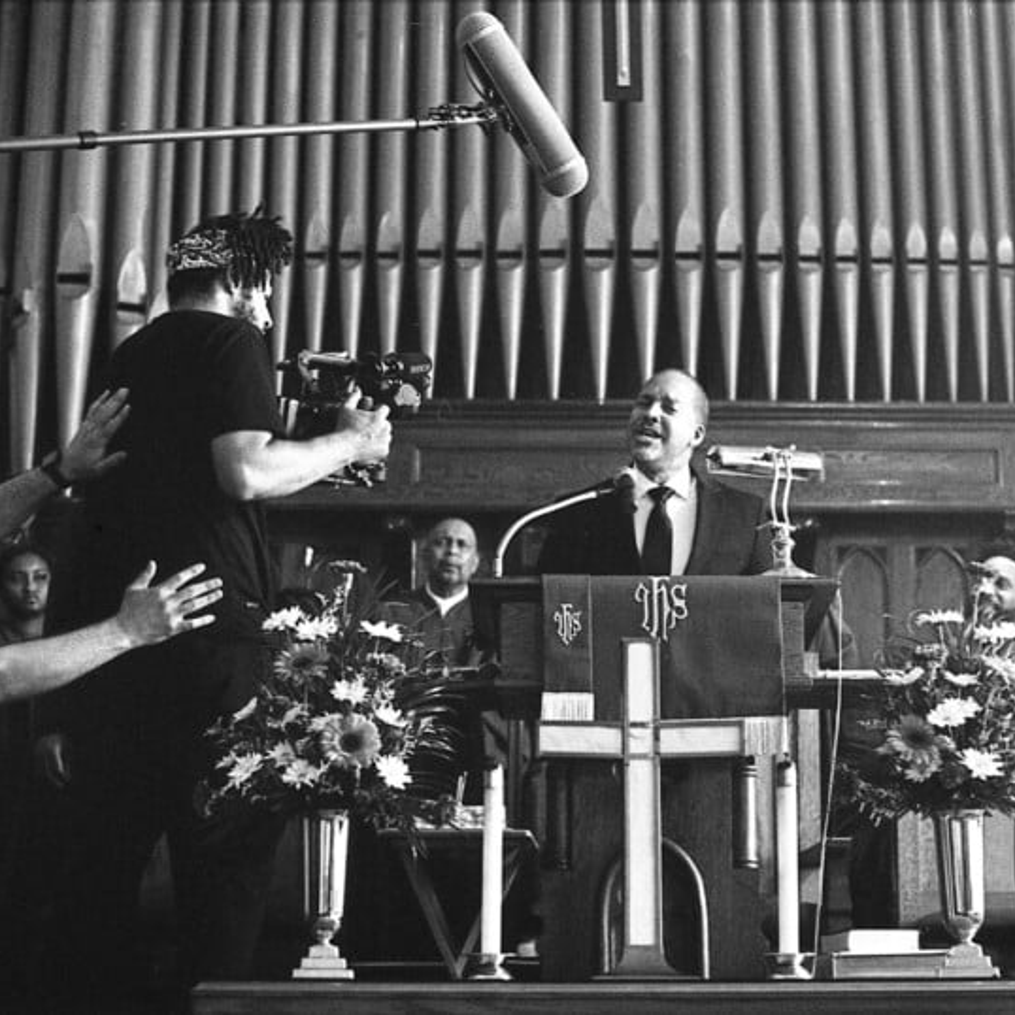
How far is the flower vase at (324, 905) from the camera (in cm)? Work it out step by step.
Endpoints: (324, 811), (323, 982)
Actual size ≈ 34.3 cm
Apparent size = sqrt((324 - 323)^2 + (982 - 811)^2) = 171 px
Focal length ≈ 2090 px
Depth = focal length * actual size / apparent size = 2090 * 34.3 / 171 = 419.2 cm
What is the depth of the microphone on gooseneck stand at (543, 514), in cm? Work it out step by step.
Endpoints: (492, 574), (621, 475)
Actual size ≈ 37.6 cm
Apparent size = sqrt((621 - 492)^2 + (574 - 475)^2) = 163 px
Depth = focal length * actual size / apparent size = 2090 * 37.6 / 163 = 482.1 cm
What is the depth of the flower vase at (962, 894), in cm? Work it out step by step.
Endpoints: (962, 810), (970, 978)
Actual size ≈ 34.5 cm
Apparent size = sqrt((970 - 962)^2 + (978 - 810)^2) = 168 px
Depth = focal length * actual size / apparent size = 2090 * 34.5 / 168 = 429.2 cm
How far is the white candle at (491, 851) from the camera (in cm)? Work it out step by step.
Endpoints: (497, 766), (491, 961)
Actual size ≈ 39.2 cm
Apparent size = sqrt((497 - 491)^2 + (961 - 766)^2) = 195 px
Depth = focal length * actual size / apparent size = 2090 * 39.2 / 195 = 420.1 cm
